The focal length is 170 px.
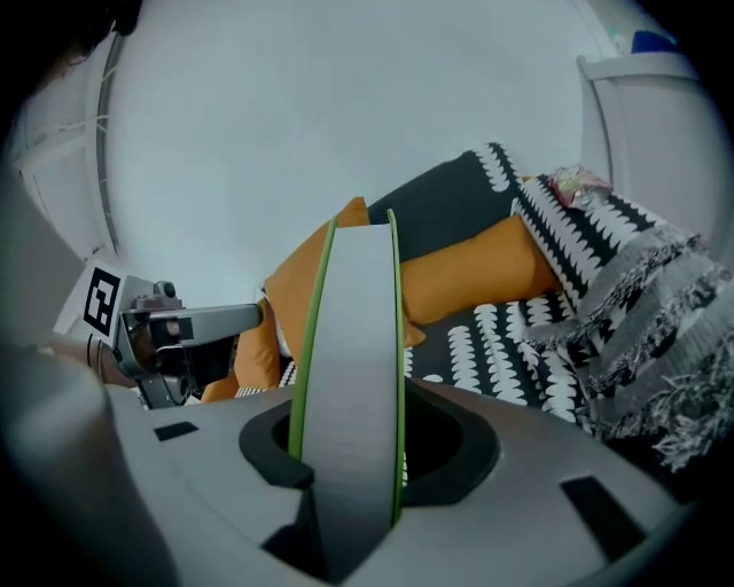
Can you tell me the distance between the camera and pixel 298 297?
0.475 meters

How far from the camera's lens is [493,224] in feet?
1.115

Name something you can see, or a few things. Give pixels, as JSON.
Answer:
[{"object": "book", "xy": [350, 344]}]

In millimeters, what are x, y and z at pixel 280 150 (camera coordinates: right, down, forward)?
(-281, -458, 426)

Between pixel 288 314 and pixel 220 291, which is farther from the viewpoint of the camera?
pixel 220 291

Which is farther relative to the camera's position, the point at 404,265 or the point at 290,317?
the point at 290,317

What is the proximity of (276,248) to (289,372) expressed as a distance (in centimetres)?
50.9

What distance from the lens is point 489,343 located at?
27.9 cm

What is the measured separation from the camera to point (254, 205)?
1.869 ft

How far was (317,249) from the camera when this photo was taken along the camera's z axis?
413 millimetres

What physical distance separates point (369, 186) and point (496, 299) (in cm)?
44.5

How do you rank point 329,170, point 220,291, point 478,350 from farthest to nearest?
point 220,291 > point 329,170 > point 478,350

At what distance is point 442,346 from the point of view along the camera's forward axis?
1.118 ft

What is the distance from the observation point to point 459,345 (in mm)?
318

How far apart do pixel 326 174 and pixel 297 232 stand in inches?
9.54

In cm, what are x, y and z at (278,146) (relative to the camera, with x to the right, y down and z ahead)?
(-28.7, -47.1, 41.7)

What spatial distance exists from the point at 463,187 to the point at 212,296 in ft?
5.093

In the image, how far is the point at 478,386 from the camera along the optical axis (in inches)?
9.65
